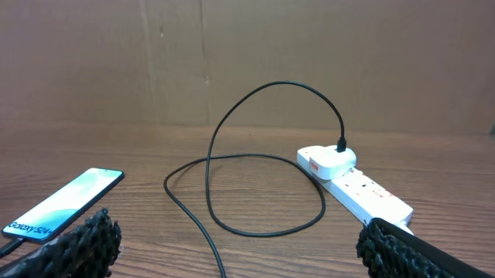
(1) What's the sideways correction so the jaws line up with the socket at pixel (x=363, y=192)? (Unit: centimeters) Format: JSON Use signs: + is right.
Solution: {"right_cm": 16.8}
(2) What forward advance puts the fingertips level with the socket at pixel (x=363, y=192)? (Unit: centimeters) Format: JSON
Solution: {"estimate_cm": 22.2}
